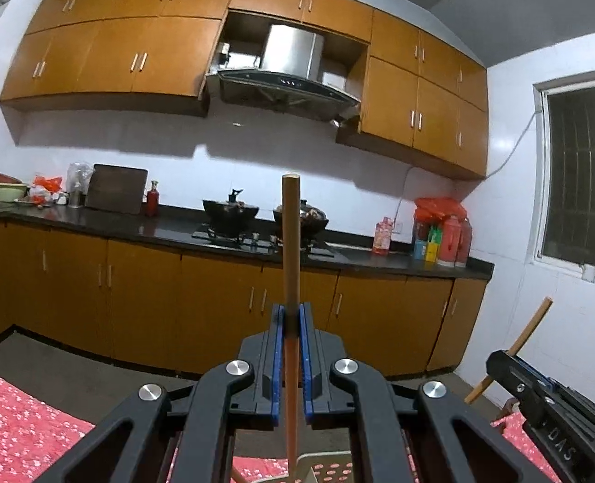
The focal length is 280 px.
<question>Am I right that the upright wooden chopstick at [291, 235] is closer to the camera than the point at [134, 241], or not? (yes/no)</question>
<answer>yes</answer>
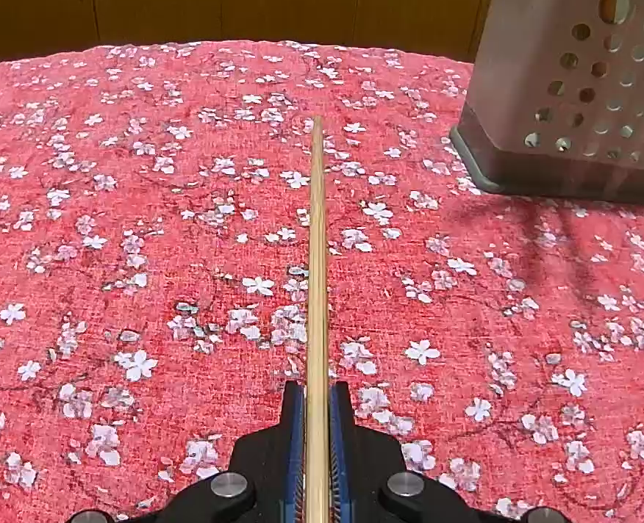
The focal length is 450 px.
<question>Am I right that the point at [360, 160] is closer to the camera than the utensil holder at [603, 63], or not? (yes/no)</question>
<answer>no</answer>
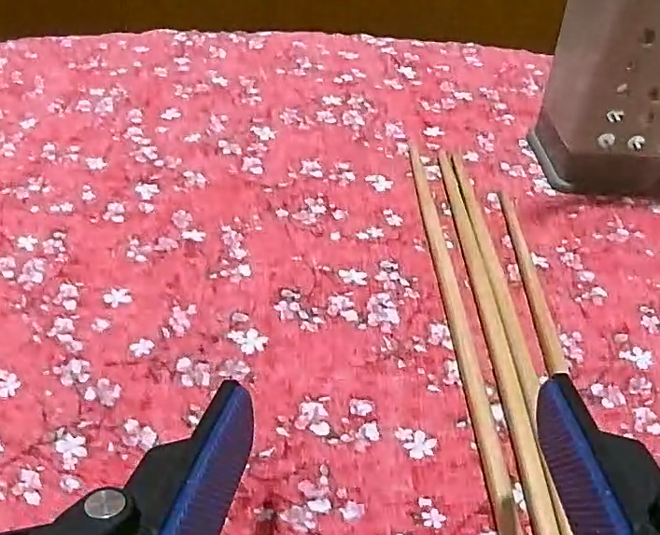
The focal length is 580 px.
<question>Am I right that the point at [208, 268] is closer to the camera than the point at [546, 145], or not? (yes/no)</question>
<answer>yes</answer>
